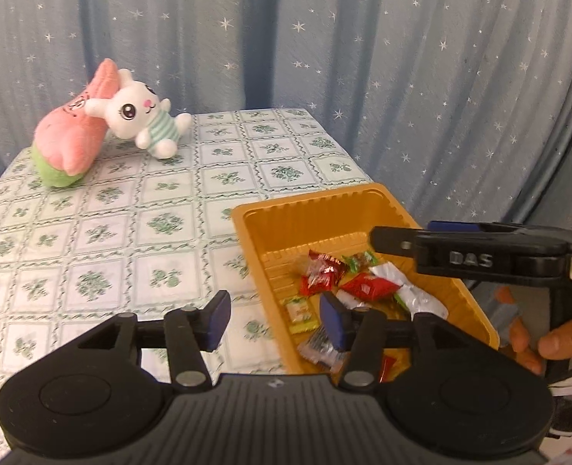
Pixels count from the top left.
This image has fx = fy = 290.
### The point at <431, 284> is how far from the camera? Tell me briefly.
30.5 cm.

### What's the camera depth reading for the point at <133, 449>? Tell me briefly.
Estimated at 3.6 cm.

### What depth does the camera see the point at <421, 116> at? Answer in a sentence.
It's about 71.9 cm away.

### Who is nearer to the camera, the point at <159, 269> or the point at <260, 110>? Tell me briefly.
Should be the point at <159, 269>.

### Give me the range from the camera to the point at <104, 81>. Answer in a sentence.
It's 37.5 cm away.

